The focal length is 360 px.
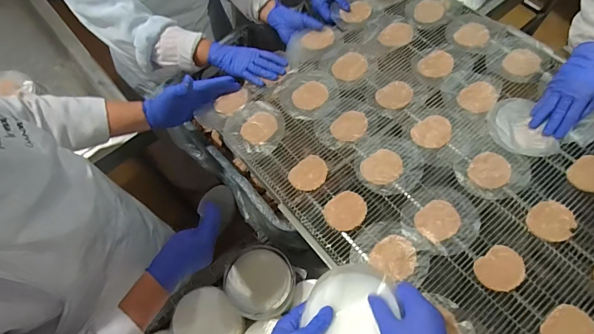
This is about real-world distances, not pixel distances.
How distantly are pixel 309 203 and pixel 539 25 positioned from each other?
191.0 cm

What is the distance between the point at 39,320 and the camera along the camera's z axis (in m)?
0.481

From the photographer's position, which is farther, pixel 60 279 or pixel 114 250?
pixel 114 250

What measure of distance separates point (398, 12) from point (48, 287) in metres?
0.823

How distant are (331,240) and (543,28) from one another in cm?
192.8

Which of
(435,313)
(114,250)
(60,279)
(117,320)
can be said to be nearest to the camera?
(435,313)

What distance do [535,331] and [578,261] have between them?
12.9cm

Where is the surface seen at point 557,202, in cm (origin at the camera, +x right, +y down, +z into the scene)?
(42.2, 5.7, 57.3)

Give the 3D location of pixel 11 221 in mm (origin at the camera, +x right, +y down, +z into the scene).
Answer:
(-334, 64, 440)

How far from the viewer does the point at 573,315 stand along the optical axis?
49.0cm

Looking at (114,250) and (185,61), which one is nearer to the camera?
(114,250)

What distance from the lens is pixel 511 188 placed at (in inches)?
23.72

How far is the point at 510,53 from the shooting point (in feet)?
2.396

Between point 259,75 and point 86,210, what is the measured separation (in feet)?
1.375

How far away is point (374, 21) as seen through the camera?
2.713 ft

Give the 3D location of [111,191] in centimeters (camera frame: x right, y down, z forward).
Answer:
(-32.9, 4.4, 66.2)

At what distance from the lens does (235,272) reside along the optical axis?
787 mm

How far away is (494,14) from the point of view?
1078mm

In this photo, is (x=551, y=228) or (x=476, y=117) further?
(x=476, y=117)

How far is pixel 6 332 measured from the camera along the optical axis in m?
0.448

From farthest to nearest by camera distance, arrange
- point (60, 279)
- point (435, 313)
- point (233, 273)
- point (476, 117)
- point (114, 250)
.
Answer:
point (233, 273) > point (476, 117) > point (114, 250) > point (60, 279) > point (435, 313)

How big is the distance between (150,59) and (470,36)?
0.692 meters

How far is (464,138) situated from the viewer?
2.162ft
